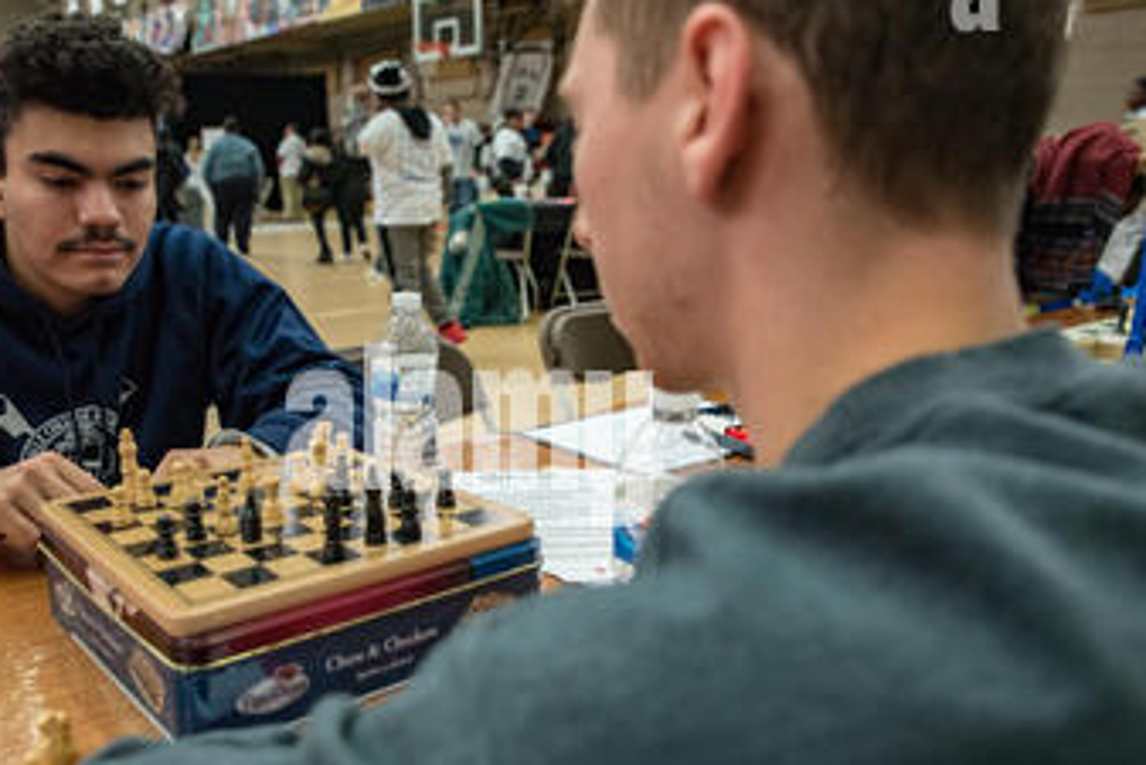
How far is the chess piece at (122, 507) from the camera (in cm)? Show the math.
Edge pixels: (122, 481), (126, 526)
Physical size ≈ 5.5 cm
Size in pixels = √((126 − 122)² + (526 − 481)²) = 45 px
Focal length ≈ 940 px
Depth = focal length × physical size / size in pixels = 940 × 5.5 / 45 = 114.9 cm
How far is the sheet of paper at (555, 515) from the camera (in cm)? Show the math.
Edge pixels: (454, 482), (615, 482)
Physical size ≈ 25.4 cm
Size in pixels = 615 − 454 = 161 px
Depth = focal length × physical size / size in pixels = 940 × 25.4 / 161 = 148.3 cm
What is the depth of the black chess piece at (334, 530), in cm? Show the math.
Edge pixels: (334, 495), (332, 564)
Physical size ≈ 7.2 cm
Size in pixels = √((334 − 332)² + (564 − 495)²) = 69 px
Depth = focal length × physical size / size in pixels = 940 × 7.2 / 69 = 98.1 cm
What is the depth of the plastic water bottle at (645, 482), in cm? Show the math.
Edge pixels: (693, 395), (618, 575)
Physical size ≈ 37.0 cm
Size in pixels = √((693 − 618)² + (575 − 395)²) = 195 px
Depth = focal length × physical size / size in pixels = 940 × 37.0 / 195 = 178.4 cm
